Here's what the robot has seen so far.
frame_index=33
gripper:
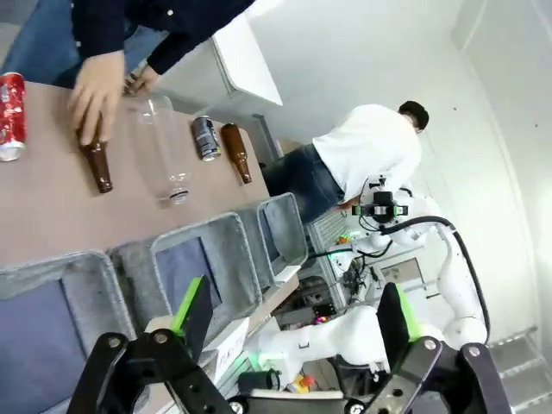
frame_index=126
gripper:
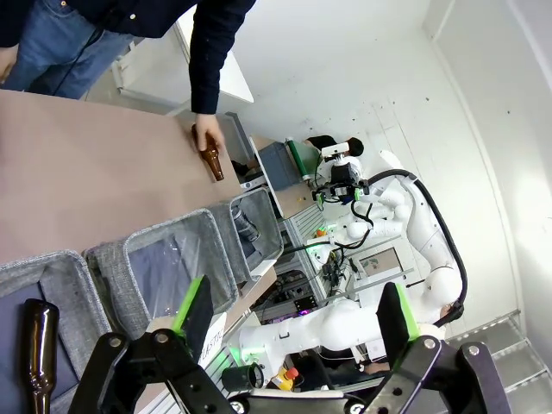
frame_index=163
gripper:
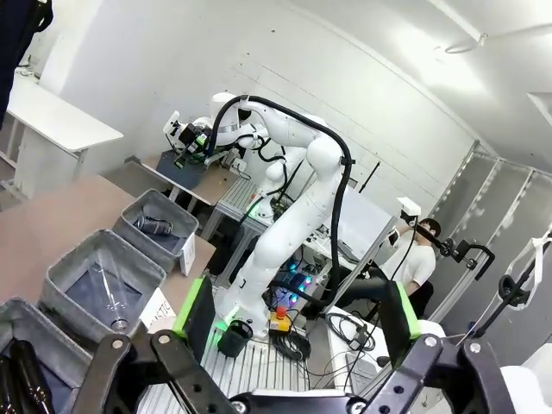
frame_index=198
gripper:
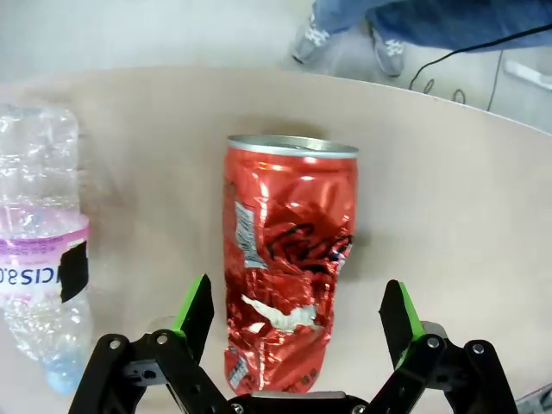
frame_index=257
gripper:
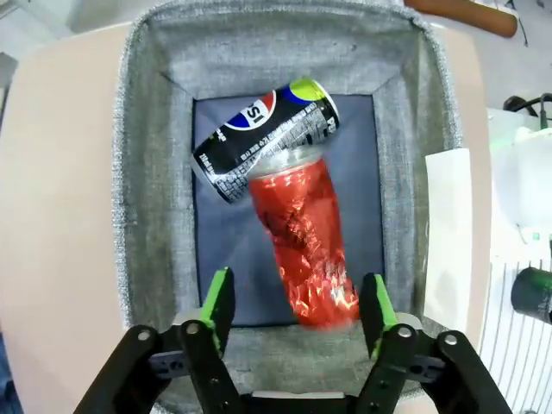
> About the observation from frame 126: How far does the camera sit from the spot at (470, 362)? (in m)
The spot at (470, 362) sits about 0.080 m away.
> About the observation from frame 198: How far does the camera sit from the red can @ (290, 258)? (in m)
Maybe 0.134 m.
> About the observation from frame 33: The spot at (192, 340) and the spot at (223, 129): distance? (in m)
1.049 m or so.
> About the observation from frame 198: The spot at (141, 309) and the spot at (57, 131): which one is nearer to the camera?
Going with the spot at (57, 131).
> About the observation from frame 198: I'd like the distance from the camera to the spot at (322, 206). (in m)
The depth is 0.132 m.
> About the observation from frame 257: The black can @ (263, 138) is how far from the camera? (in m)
Looks like 0.226 m.
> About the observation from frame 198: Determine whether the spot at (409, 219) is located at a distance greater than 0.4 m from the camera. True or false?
False.
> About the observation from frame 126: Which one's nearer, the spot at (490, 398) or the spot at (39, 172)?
The spot at (490, 398), I think.
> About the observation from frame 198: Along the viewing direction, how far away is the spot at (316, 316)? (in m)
0.141 m or so.
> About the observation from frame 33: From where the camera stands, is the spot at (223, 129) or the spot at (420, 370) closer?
The spot at (420, 370) is nearer the lens.
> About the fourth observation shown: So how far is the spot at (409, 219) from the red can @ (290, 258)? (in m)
It comes to 0.096 m.
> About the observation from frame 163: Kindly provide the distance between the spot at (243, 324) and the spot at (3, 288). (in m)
Straight line: 0.779 m.
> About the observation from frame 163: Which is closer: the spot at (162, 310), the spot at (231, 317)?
The nearer one is the spot at (162, 310).
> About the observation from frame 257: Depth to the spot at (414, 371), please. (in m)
The spot at (414, 371) sits about 0.089 m away.
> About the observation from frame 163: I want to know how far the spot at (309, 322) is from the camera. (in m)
1.315 m from the camera.
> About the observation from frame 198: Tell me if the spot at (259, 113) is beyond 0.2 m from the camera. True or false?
False.
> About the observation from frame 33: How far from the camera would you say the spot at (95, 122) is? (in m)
I'd estimate 0.490 m.
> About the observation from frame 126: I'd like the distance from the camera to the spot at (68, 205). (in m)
The spot at (68, 205) sits about 0.518 m away.
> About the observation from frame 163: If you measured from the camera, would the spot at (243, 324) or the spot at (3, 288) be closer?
That would be the spot at (3, 288).
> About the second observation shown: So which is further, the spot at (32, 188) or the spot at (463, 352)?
I think the spot at (32, 188).
